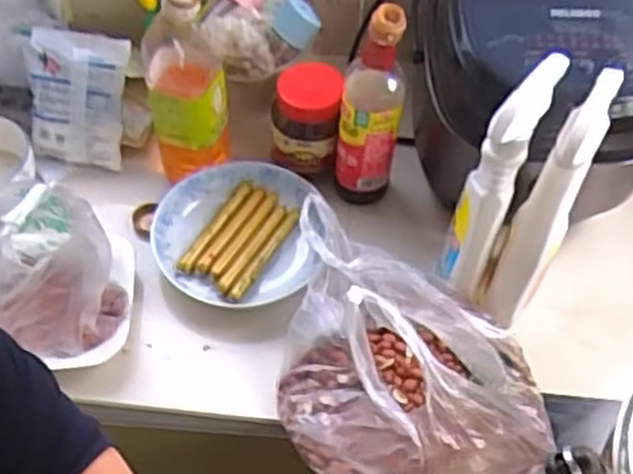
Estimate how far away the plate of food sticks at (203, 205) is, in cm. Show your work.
Endpoints: (151, 252), (313, 252)
Actual size ≈ 17.8 cm
Apparent size = 313 − 151 = 162 px
Focal length ≈ 780 px
Depth = focal length × actual size / apparent size = 780 × 17.8 / 162 = 85.7 cm
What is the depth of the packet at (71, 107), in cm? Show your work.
Endpoints: (77, 31), (77, 164)
Actual size ≈ 15.5 cm
Apparent size = 164 − 31 = 133 px
Depth = focal length × actual size / apparent size = 780 × 15.5 / 133 = 90.9 cm
